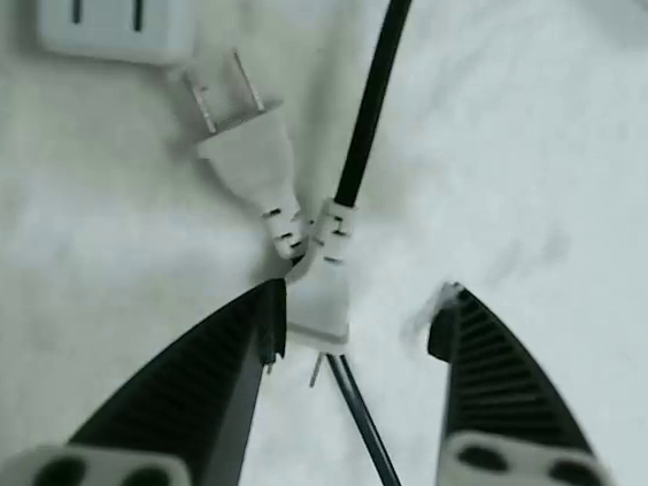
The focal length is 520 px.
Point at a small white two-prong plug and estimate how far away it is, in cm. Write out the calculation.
Location: (247, 148)
Endpoints: (212, 166), (291, 148)
Apparent size = sqrt((291 - 212)^2 + (166 - 148)^2) = 81 px
Real size ≈ 2.1 cm
Distance = focal length * real size / apparent size = 520 * 2.1 / 81 = 13.5 cm
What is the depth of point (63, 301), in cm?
14.7
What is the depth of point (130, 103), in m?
0.13
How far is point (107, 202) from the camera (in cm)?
13.9
